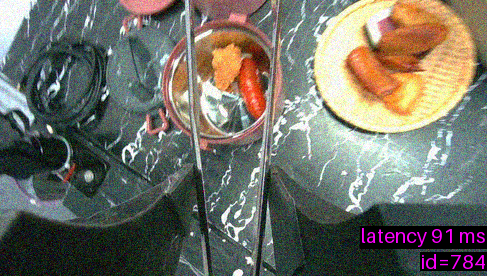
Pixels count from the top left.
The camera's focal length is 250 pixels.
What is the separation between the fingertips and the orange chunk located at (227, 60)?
218 mm
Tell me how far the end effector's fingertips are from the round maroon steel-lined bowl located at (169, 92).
197 mm
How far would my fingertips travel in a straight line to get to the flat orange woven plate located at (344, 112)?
223 mm
